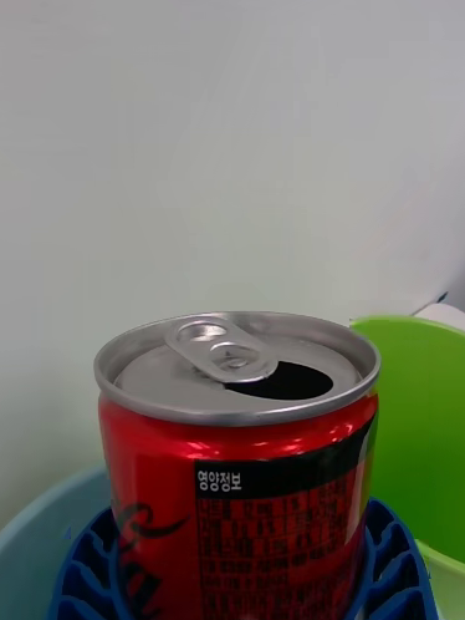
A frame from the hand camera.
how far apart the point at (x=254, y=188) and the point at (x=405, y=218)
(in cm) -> 24.4
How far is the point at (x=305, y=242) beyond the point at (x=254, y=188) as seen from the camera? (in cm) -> 7.6
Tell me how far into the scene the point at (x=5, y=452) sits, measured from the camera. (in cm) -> 27.0
